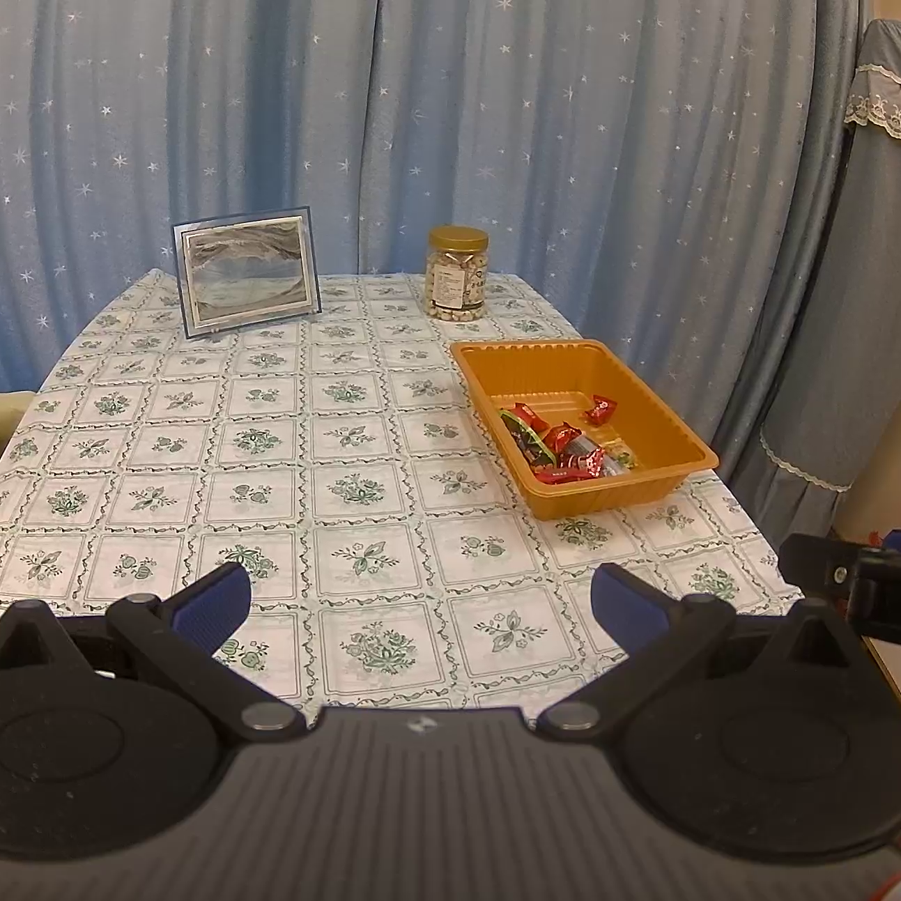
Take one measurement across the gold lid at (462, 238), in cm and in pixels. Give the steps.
Physical size ≈ 9.4 cm
Opposite edges: (428, 235), (488, 241)
Apparent size = √((488 − 428)² + (241 − 235)²) = 60 px
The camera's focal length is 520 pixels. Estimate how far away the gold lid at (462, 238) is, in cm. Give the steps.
Depth = focal length × physical size ÷ apparent size = 520 × 9.4 ÷ 60 = 81.5 cm
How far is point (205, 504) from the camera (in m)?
0.463
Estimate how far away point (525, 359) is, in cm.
64.0
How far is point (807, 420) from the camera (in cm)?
114.9
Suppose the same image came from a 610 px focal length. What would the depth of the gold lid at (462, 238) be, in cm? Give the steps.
Depth = focal length × physical size ÷ apparent size = 610 × 9.4 ÷ 60 = 95.6 cm
